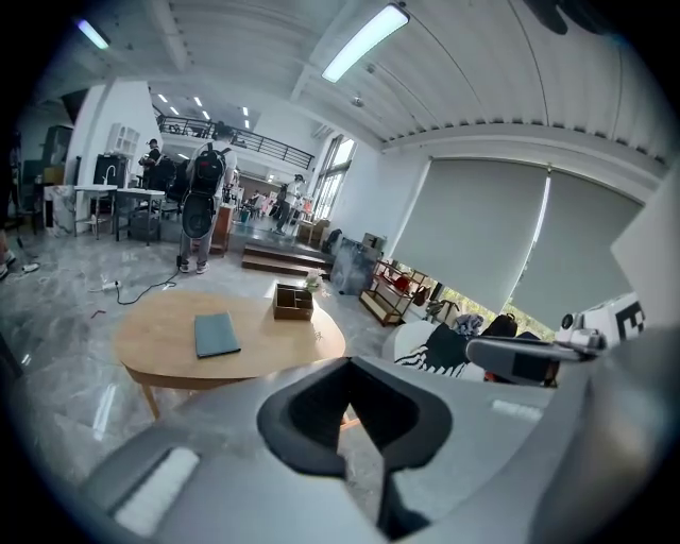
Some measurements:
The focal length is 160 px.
(1) Which is closest to the camera between the spot at (291, 191) and the spot at (363, 239)?
Solution: the spot at (363, 239)
(2) The spot at (385, 207) further away than the spot at (479, 228)? (Y/N)
Solution: Y
(3) How far from the camera would you say the spot at (354, 288) is in meters?
Solution: 2.37 m
(4) What's nearer the camera in this picture, the spot at (371, 342) or the spot at (428, 156)?
Solution: the spot at (371, 342)
(5) What's the straight distance from the spot at (371, 342) over to the spot at (291, 191) in meters?
Solution: 3.42 m
(6) how far is the spot at (363, 239) from the spot at (479, 228) in real life
I need it in meters.
Solution: 1.74 m
